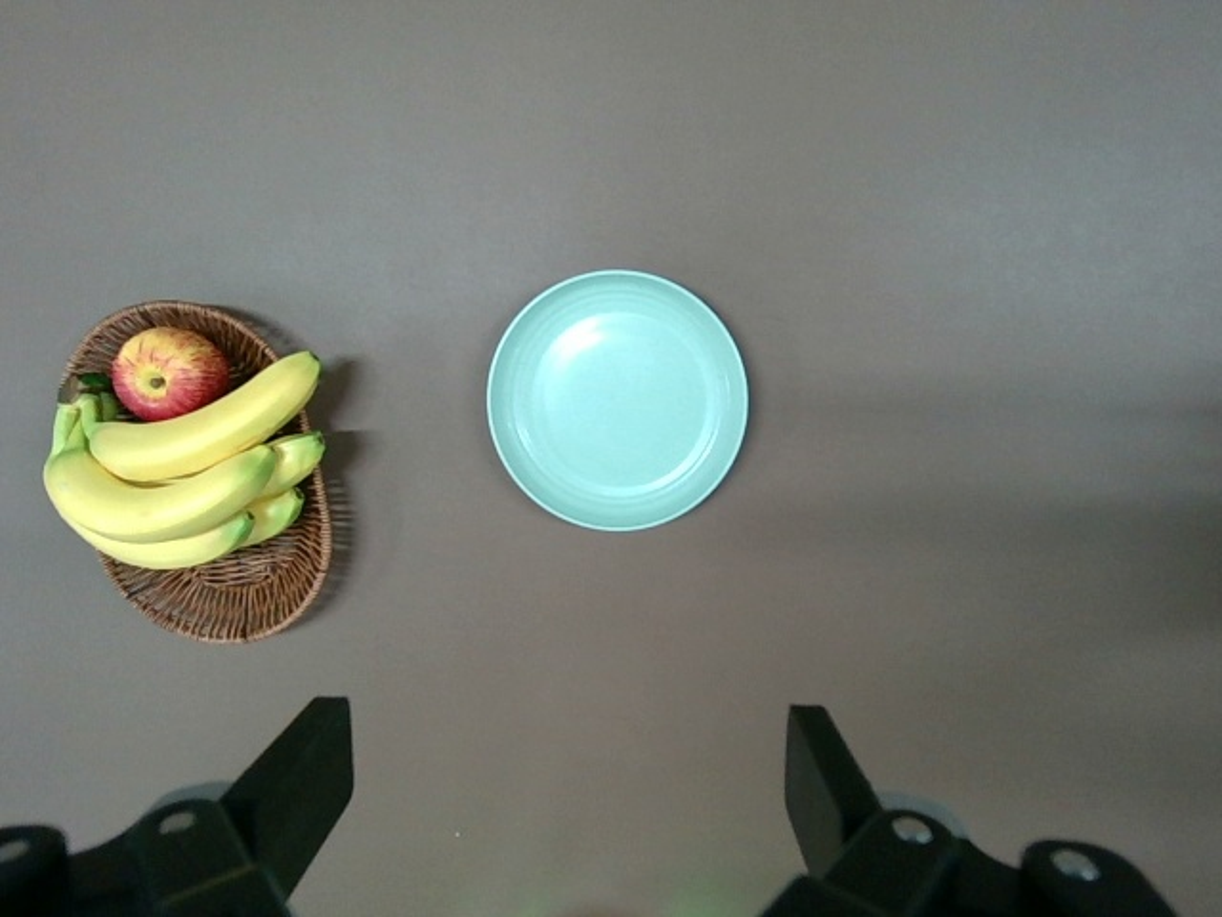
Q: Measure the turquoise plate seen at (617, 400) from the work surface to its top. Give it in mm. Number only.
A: 21
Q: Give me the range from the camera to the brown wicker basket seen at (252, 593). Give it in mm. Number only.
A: 625
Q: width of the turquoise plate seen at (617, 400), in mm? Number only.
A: 198
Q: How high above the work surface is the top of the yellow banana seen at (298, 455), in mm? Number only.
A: 65
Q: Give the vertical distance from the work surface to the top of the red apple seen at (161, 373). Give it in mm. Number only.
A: 70
